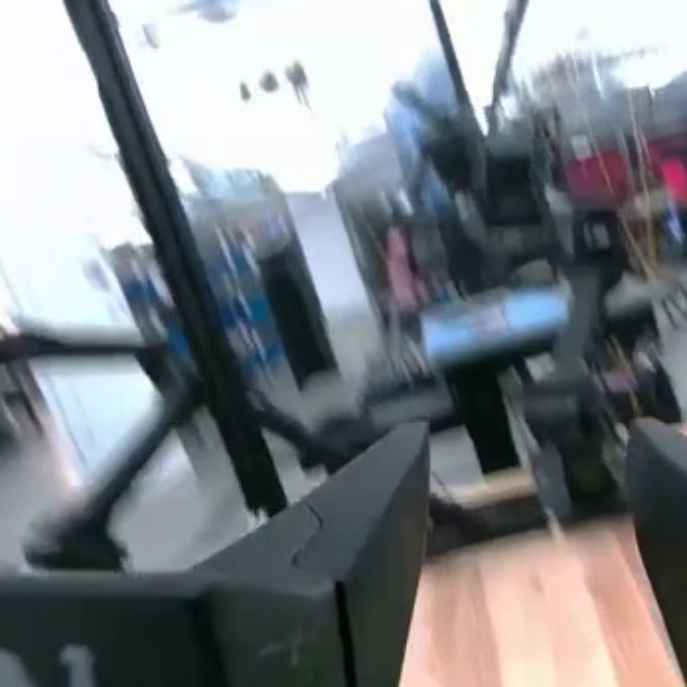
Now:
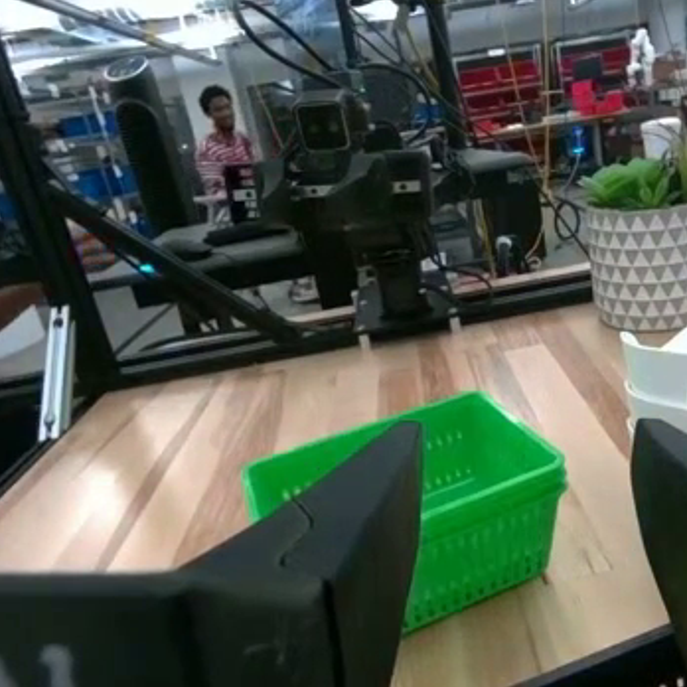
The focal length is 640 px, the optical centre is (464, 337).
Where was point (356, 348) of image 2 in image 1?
[545, 533]
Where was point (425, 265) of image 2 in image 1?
[603, 435]
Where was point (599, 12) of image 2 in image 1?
[685, 99]
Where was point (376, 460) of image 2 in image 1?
on the gripper
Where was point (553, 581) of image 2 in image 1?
out of view
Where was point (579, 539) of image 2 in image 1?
out of view
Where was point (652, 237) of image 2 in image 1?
out of view
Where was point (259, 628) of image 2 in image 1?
on the gripper
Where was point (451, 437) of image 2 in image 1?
out of view
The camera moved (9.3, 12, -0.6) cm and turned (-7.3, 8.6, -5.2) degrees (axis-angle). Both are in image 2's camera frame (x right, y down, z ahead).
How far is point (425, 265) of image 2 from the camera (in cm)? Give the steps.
Same point in image 1: (603, 435)
Lens distortion: small
Corrected for the turn = (603, 435) rotated by (7.3, -8.6, 5.2) degrees = (498, 359)
Disparity in y = 359 - 265 = 94 px
Pixels from centre = 359 - 337 = 22 px
Depth = (focal length · move down - pixels from centre · move ahead) / disparity = (640 · 12 - 22 · (-0.6)) / 94 = (7680 - (-13.2)) / 94 = 7693.2 / 94 = 81.8 cm
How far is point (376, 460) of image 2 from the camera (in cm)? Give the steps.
Same point in image 1: it moves with the camera, so can't triangulate
Depth by eye ≈ 8.7 cm
